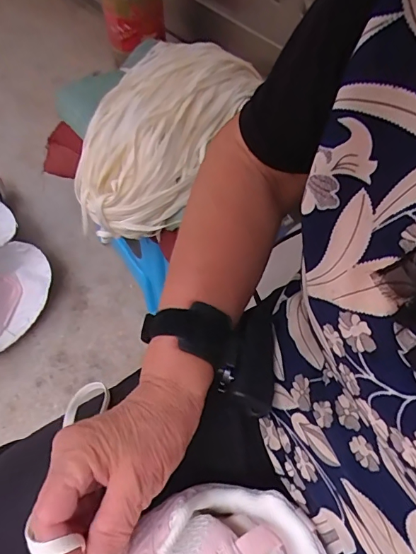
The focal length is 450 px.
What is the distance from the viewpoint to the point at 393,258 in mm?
225

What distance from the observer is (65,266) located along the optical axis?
904 millimetres

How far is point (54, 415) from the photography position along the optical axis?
748 mm

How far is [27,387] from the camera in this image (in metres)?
0.781

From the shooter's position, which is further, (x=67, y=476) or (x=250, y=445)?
(x=250, y=445)

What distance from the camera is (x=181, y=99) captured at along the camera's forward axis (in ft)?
2.035

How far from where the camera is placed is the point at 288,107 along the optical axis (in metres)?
0.287

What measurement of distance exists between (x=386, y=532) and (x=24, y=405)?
2.158 feet

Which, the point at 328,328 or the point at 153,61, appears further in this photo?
the point at 153,61

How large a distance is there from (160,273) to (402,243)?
550mm

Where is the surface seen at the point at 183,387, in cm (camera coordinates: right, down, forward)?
(-1.5, 7.0, 28.0)

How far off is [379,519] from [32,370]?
26.93 inches

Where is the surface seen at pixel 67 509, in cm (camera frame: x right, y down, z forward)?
(-7.4, 12.3, 23.6)

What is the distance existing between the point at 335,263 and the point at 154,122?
429 millimetres

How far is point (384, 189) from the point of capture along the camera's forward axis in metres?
0.227

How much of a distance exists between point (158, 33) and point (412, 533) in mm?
1438

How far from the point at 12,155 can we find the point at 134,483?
1.017 meters

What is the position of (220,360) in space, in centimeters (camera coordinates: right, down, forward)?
(0.9, 5.8, 30.9)

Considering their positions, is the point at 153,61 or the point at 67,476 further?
the point at 153,61

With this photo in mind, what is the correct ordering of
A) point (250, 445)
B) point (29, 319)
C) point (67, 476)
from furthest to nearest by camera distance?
point (29, 319) > point (250, 445) > point (67, 476)

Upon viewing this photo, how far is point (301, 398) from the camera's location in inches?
11.86

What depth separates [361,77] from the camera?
0.720 feet

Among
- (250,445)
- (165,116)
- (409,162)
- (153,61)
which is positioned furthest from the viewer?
(153,61)
